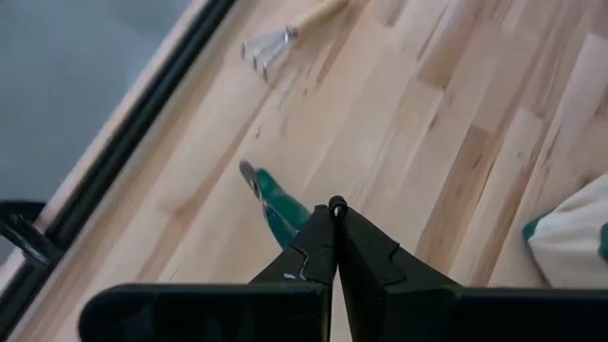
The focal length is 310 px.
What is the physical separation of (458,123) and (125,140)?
377mm

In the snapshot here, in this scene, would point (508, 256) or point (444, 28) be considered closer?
point (508, 256)

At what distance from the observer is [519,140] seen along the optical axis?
365 millimetres

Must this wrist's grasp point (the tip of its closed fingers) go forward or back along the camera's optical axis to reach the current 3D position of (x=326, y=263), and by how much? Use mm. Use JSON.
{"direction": "back", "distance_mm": 42}

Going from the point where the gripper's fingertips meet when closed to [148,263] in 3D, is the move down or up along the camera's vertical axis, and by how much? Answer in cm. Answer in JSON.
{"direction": "down", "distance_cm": 7.4}

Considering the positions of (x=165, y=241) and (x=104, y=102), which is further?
(x=104, y=102)

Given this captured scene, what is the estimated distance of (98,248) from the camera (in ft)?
1.04

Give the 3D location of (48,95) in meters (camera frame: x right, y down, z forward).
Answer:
(-1.034, -0.314, 1.224)

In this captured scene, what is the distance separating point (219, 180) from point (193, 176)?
0.03 metres

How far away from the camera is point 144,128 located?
34.0 centimetres

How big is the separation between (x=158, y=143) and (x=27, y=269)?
169 millimetres

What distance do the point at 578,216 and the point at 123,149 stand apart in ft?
1.53

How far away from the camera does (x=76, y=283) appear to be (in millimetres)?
309

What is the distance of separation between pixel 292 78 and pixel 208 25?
11.3cm

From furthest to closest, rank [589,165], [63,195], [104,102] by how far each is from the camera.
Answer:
1. [104,102]
2. [589,165]
3. [63,195]

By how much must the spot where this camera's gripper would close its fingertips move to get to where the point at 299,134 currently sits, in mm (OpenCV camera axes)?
(-17, -63, 241)

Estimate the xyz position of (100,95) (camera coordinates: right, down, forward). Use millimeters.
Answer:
(-834, -316, 1235)

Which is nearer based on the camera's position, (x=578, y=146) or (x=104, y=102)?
(x=578, y=146)

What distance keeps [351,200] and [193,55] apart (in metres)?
0.25

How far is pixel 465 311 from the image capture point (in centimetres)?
3.5

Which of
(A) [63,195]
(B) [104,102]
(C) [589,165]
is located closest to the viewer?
(A) [63,195]

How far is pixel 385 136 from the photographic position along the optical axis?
14.02 inches

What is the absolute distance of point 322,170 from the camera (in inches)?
13.58

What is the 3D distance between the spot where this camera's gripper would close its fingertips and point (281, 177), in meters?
0.23

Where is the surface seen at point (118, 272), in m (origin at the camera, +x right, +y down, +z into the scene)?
(-0.193, 0.102, 0.314)

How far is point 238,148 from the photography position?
344mm

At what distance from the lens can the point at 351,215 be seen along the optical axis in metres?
0.10
